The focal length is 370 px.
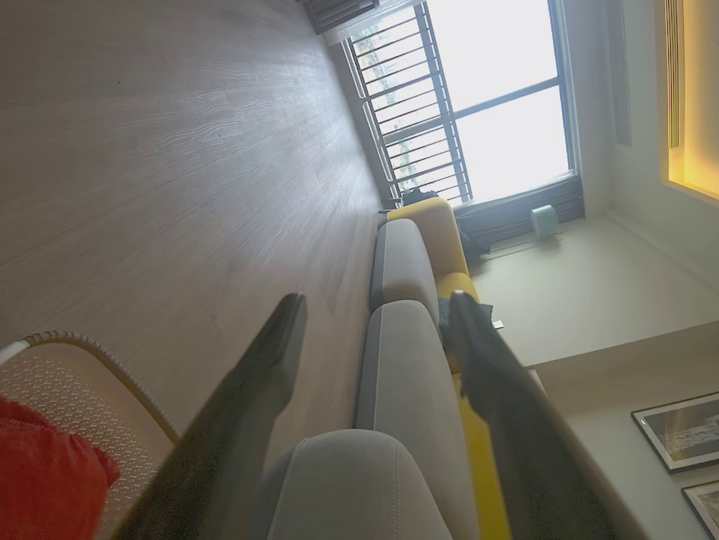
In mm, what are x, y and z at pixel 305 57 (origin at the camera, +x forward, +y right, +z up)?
(2245, -334, 1319)

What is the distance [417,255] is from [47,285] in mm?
1936

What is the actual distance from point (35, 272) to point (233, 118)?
809 millimetres

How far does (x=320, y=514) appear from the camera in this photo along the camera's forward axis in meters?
0.627

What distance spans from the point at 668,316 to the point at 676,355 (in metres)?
0.253

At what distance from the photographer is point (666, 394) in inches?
80.98

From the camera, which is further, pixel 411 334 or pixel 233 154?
pixel 411 334

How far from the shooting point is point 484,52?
3109 millimetres

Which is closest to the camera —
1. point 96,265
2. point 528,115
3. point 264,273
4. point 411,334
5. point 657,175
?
point 96,265

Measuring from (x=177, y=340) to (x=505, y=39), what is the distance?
3.570 meters

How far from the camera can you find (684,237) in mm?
2635

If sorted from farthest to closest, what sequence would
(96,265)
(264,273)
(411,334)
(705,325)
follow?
1. (705,325)
2. (411,334)
3. (264,273)
4. (96,265)

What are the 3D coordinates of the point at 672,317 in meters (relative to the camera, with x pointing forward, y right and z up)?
(2.166, 2.010, -0.310)

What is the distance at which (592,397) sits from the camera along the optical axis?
2216 mm

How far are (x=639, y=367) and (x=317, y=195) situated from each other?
229.0cm

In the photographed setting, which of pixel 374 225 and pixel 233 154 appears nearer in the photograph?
pixel 233 154

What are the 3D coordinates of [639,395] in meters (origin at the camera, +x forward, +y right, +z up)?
(2.116, 1.725, -0.781)

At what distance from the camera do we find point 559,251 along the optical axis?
3.158 m

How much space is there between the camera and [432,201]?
2876 mm

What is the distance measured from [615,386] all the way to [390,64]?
3.072 m

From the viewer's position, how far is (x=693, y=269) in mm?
2471

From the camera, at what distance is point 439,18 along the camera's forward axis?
2.993 m

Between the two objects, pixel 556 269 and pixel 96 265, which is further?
pixel 556 269
